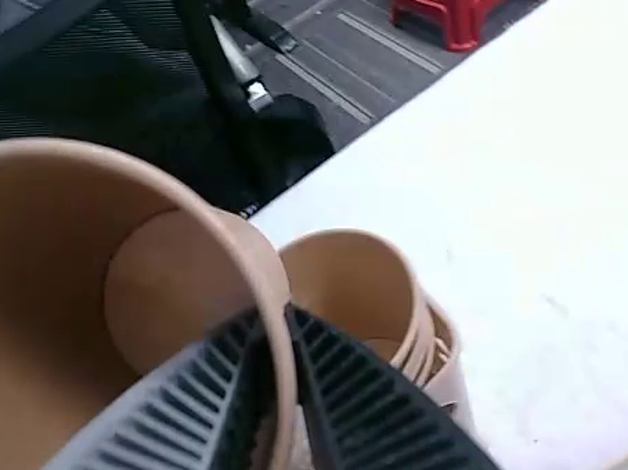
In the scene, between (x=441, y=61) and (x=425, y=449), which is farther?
(x=441, y=61)

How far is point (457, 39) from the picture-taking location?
148.4 cm

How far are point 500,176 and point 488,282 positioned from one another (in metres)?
0.08

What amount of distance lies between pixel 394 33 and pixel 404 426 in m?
1.60

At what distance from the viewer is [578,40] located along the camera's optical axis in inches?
19.24

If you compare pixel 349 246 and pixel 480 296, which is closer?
pixel 349 246

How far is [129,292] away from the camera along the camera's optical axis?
0.17 meters

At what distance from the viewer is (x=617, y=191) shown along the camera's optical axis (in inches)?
16.29

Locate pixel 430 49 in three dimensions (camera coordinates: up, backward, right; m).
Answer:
(0.454, -1.521, 0.285)

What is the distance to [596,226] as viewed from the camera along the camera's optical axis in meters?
0.41

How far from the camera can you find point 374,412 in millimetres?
98

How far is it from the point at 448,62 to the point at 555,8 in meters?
1.00

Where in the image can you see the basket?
(451, 380)

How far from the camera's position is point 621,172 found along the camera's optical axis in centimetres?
42.0

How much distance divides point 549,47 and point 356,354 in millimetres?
454

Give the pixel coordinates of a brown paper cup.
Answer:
(11,292)

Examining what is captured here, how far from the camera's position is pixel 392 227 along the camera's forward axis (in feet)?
1.45

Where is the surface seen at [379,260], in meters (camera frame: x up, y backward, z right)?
(-0.011, -0.266, 0.028)

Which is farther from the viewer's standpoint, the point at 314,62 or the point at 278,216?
the point at 314,62
